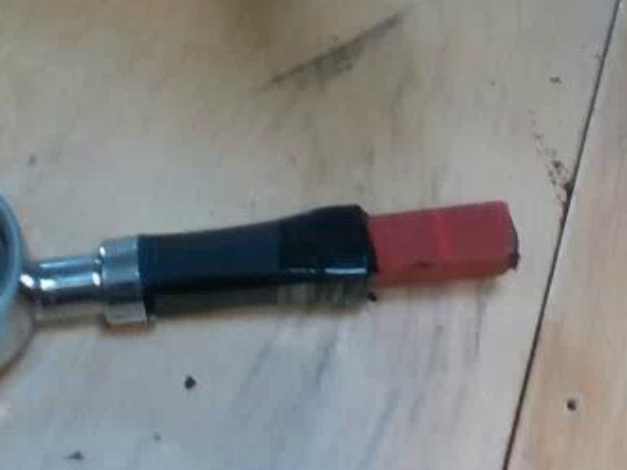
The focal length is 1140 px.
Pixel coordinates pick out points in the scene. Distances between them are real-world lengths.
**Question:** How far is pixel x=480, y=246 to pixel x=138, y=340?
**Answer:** 11.1 cm

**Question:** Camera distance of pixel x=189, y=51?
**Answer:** 41.4 cm

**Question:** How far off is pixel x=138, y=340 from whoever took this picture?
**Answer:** 35.8 cm

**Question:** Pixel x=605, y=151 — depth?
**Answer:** 41.3 cm

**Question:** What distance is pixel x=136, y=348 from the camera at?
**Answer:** 35.7 cm

